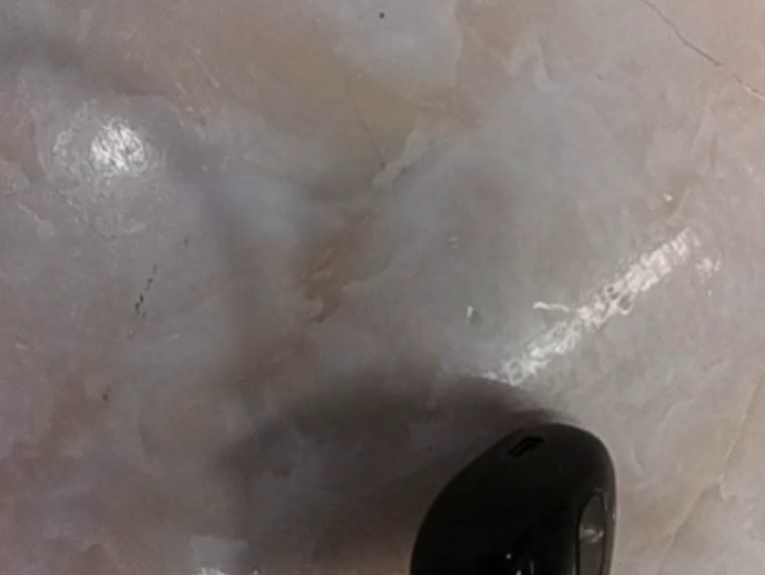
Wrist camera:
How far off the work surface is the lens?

0.117 metres

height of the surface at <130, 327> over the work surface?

0.000 metres

